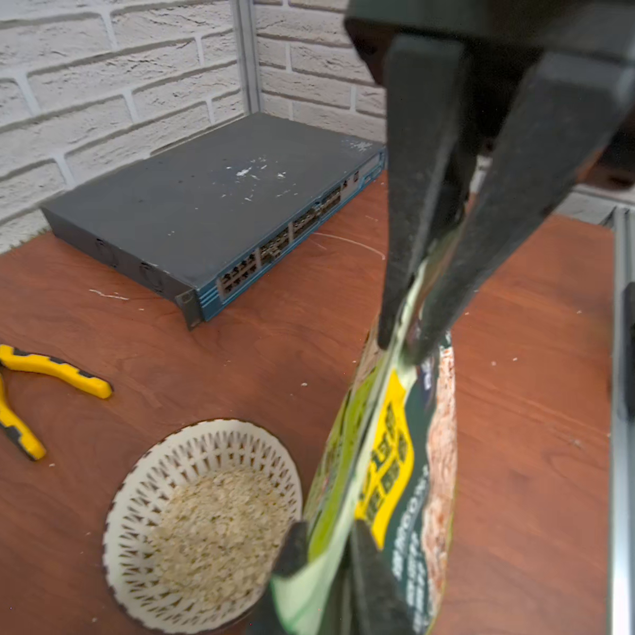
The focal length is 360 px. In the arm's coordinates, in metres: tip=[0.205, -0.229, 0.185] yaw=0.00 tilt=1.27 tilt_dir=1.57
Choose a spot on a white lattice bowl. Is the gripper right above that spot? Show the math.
White lattice bowl: pixel (220, 444)
Spot straight below the gripper: (332, 531)
Gap right in the image ≈ -0.082 m
Gap up in the image ≈ 0.101 m
Image right, in the arm's axes = (cos(yaw), sin(yaw)) = (cos(0.00), sin(0.00)) = (1.000, 0.000)
Image up, in the arm's axes = (-sin(yaw), cos(yaw)) = (0.000, 1.000)
Move = gap right × image right + gap up × image up = -0.082 × (1.000, 0.000) + 0.101 × (0.000, 1.000) = (-0.082, 0.101) m
Target = tip + move = (0.205, -0.229) + (-0.082, 0.101) = (0.123, -0.128) m
Distance to move = √((-0.082)² + 0.101²) = 0.130 m
Lined up (within 0.02 m)? 0.130 ≥ 0.02, so no
